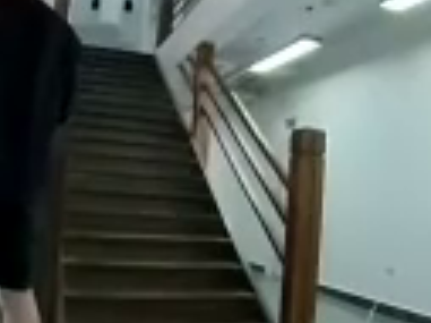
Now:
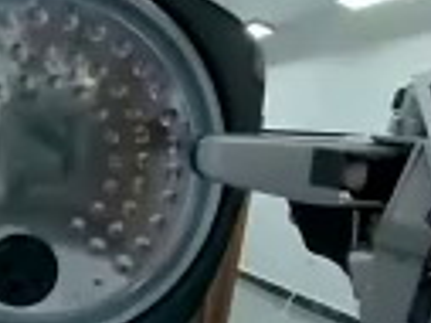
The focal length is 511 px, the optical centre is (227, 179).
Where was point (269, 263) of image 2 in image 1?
[348, 275]
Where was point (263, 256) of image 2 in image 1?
[340, 269]
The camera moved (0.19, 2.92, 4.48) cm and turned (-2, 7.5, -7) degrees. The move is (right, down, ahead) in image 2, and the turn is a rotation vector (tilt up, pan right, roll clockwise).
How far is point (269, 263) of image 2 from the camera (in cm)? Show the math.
Same point in image 1: (348, 275)
Lens distortion: small
Corrected for the turn = (348, 275) rotated by (2, -7.5, 7) degrees = (268, 265)
Shift in y = 265 − 263 = 2 px, too small to triangulate
Estimated depth ≈ 458.8 cm
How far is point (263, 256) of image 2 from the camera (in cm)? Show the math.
Same point in image 1: (340, 269)
Lens distortion: small
Corrected for the turn = (340, 269) rotated by (2, -7.5, 7) degrees = (261, 258)
Shift in x = 261 − 263 = -2 px, too small to triangulate
Estimated depth ≈ 470.0 cm
